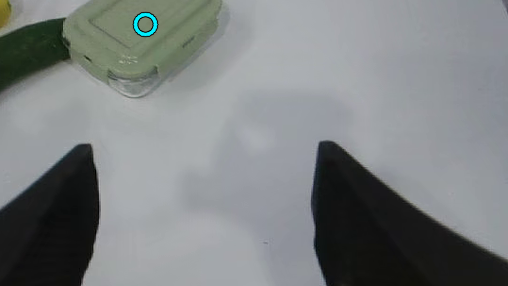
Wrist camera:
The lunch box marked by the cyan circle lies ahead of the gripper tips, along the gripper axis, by 30 cm.
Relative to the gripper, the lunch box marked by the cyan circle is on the left.
